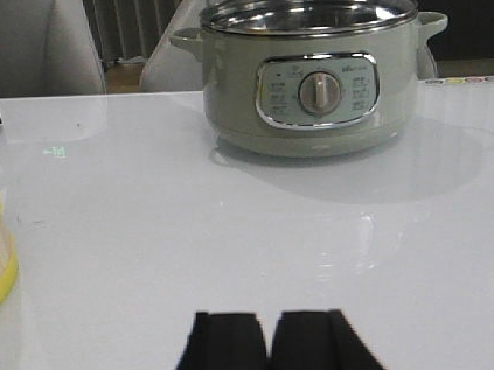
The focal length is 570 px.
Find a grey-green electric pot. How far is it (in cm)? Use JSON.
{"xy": [308, 57], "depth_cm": 53.5}
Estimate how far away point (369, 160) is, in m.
0.607
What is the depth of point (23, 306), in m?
0.417
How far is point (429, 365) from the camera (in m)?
0.340
